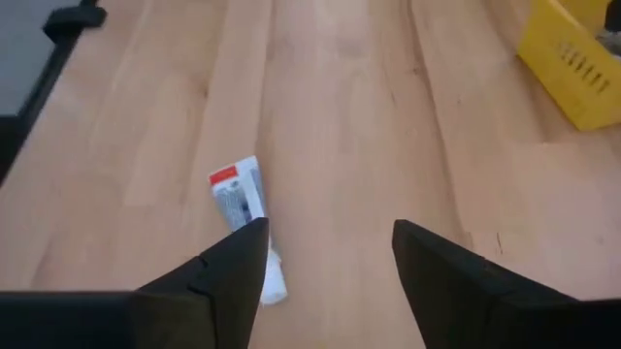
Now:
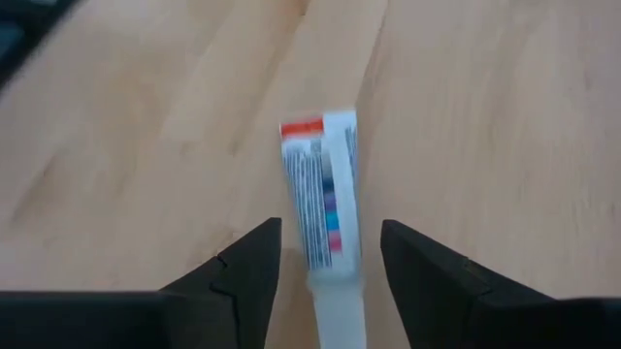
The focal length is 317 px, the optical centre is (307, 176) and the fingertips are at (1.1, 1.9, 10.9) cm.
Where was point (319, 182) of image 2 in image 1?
[239, 206]
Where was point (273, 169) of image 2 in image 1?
[209, 207]
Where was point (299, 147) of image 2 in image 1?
[223, 187]
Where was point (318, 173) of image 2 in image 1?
[238, 200]
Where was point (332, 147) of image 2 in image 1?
[244, 182]
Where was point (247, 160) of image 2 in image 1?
[191, 206]
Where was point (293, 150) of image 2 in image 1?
[219, 190]
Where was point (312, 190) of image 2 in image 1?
[236, 213]
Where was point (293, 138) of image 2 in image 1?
[218, 182]
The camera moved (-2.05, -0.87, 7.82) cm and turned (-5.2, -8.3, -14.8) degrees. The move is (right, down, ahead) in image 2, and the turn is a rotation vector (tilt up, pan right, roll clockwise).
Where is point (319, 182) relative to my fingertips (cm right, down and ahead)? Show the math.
In image 1: (239, 206)
Lens distortion: small
Without the rotation = (239, 206) rotated by (5.2, 8.3, 14.8) degrees = (284, 165)
Shift in x = 284 − 319 = -35 px
Pixels from centre = 284 − 307 = -23 px
Depth = (focal length × move right − pixels from centre × move ahead) / shift = (317 × (-2.05) − (-23) × 7.82) / (-35) = (-649.85 − (-179.86)) / (-35) = -469.99 / (-35) = 13.4 cm
Right of the camera = (x − centre x) × depth / focal length = (319 − 307) × 13.4 / 317 = 0.5 cm
Down from the camera = (y − centre y) × depth / focal length = (182 − 176) × 13.4 / 317 = 0.3 cm
From the fingertips = (right, down, depth) − fingertips = (0.5, 0.3, 13.4) − (1.1, 1.9, 10.9) = (-0.6, -1.6, 2.5) cm
Would closing now pinch that exact spot? no
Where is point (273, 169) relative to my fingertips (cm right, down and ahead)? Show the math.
In image 1: (209, 207)
Lens distortion: small
Without the rotation = (209, 207) rotated by (5.2, 8.3, 14.8) degrees = (256, 159)
Shift in x = 256 − 273 = -17 px
Pixels from centre = 256 − 307 = -51 px
Depth = (focal length × move right − pixels from centre × move ahead) / shift = (317 × (-2.05) − (-51) × 7.82) / (-17) = (-649.85 − (-398.82)) / (-17) = -251.03 / (-17) = 14.8 cm
Right of the camera = (x − centre x) × depth / focal length = (273 − 307) × 14.8 / 317 = -1.6 cm
Down from the camera = (y − centre y) × depth / focal length = (169 − 176) × 14.8 / 317 = -0.3 cm
From the fingertips = (right, down, depth) − fingertips = (-1.6, -0.3, 14.8) − (1.1, 1.9, 10.9) = (-2.7, -2.2, 3.9) cm
Would closing now pinch that exact spot? no
